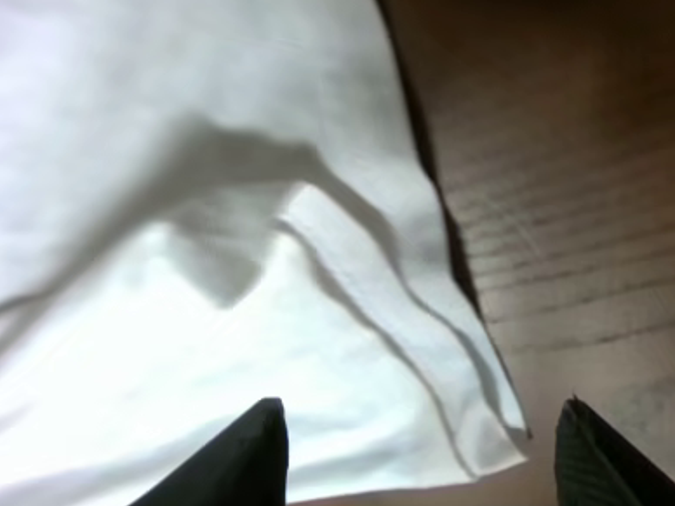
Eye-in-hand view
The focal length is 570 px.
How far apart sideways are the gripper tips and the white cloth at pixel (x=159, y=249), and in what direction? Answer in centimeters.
Something like 8 centimeters left.
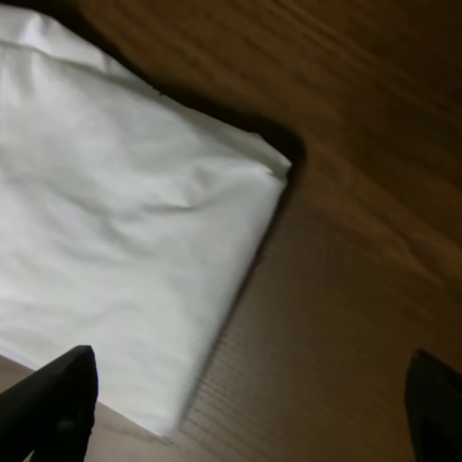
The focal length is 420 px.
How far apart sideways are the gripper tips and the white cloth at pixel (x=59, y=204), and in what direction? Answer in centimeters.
Something like 12 centimeters left.
